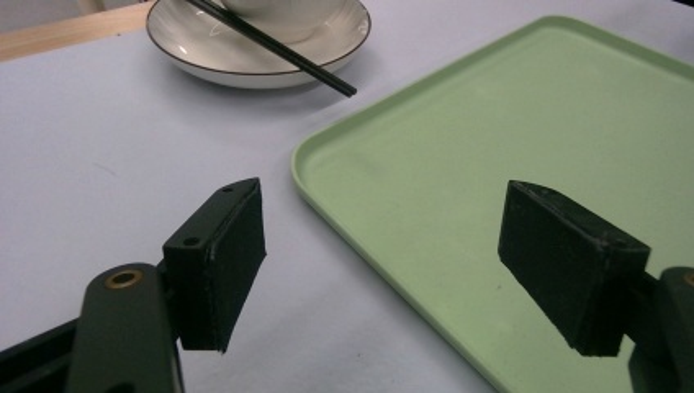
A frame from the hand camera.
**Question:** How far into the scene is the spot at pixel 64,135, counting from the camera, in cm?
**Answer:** 23.7 centimetres.

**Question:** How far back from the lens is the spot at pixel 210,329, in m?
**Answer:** 0.071 metres.

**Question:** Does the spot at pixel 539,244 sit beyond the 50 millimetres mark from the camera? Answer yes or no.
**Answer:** Yes.

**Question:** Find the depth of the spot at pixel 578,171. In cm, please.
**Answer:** 24.6 centimetres.

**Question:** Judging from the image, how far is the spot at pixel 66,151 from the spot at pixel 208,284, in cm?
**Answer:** 22.6 centimetres.

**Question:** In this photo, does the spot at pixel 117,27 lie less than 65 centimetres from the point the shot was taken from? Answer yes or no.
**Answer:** Yes.

